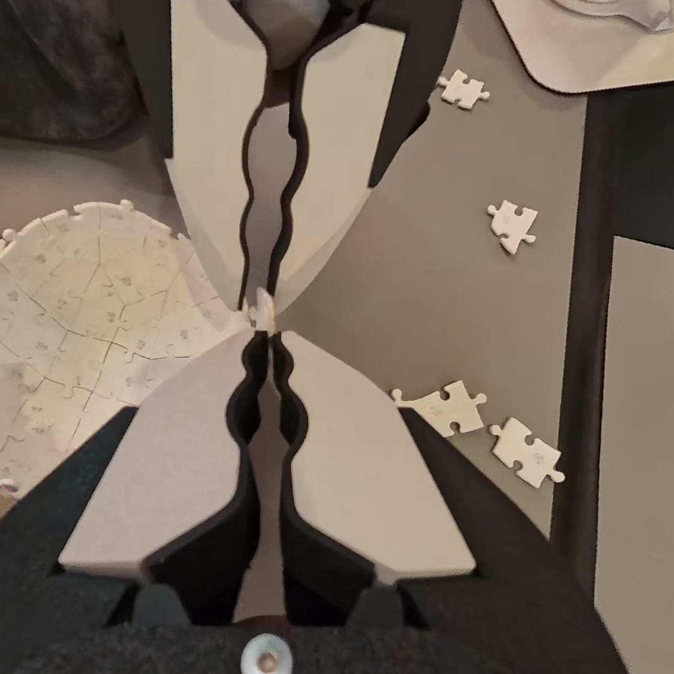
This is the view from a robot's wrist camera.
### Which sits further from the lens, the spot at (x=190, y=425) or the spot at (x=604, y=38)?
the spot at (x=604, y=38)

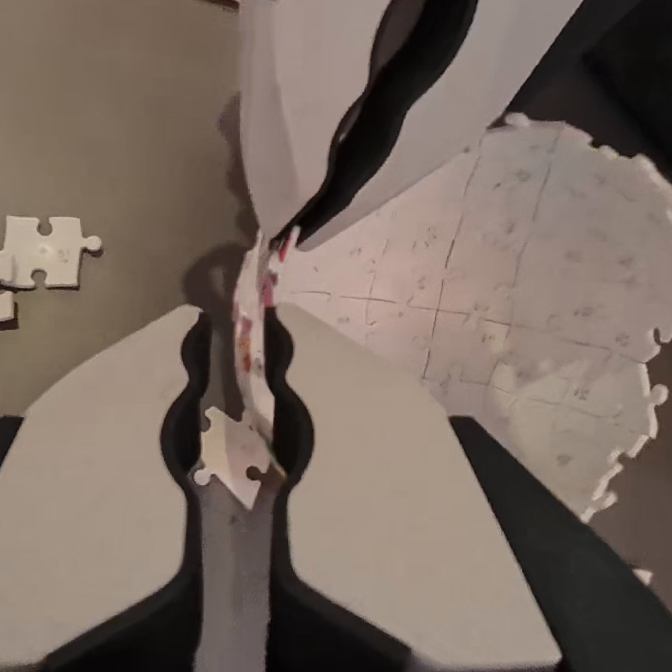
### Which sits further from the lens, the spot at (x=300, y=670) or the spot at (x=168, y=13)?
the spot at (x=168, y=13)

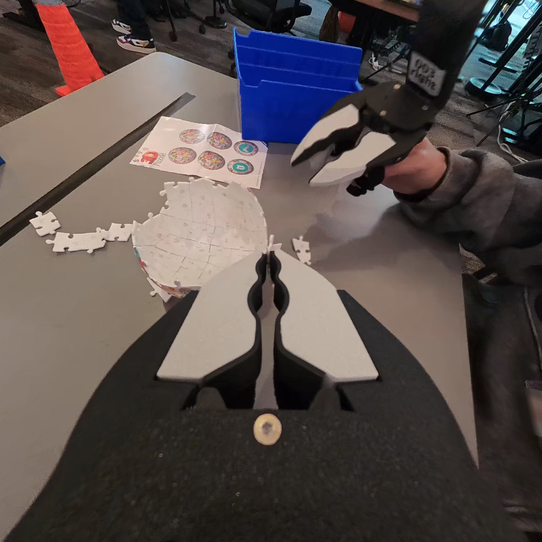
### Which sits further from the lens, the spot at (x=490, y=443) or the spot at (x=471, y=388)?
the spot at (x=471, y=388)

